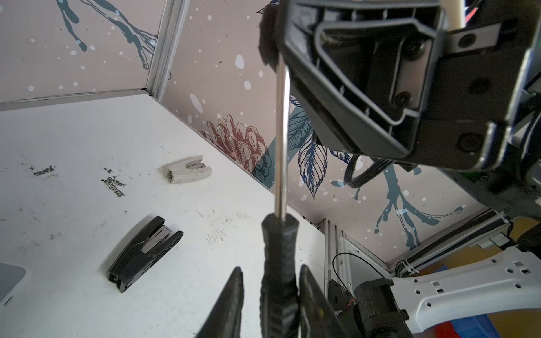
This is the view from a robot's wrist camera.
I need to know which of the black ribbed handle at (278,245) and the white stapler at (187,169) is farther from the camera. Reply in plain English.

The white stapler lies farther out.

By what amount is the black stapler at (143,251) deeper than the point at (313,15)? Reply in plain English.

It's 0.22 metres farther away.

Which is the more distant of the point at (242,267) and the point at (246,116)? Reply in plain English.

The point at (246,116) is further.

